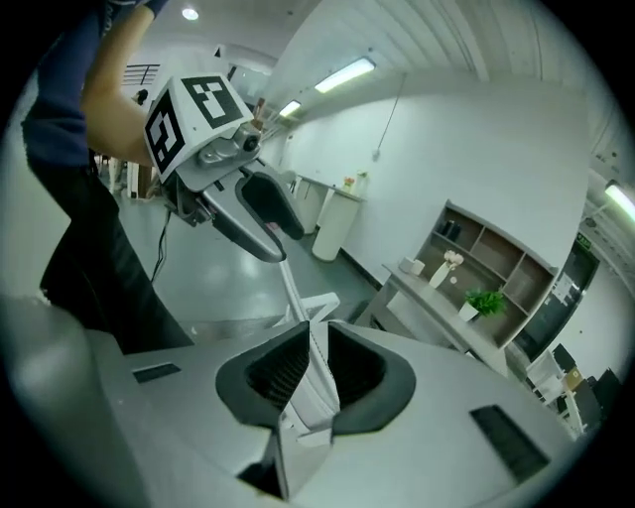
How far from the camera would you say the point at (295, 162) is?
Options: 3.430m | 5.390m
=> 3.430m
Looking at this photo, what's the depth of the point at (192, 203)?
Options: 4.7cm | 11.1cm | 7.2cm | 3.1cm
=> 11.1cm
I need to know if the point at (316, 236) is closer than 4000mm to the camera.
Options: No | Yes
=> Yes
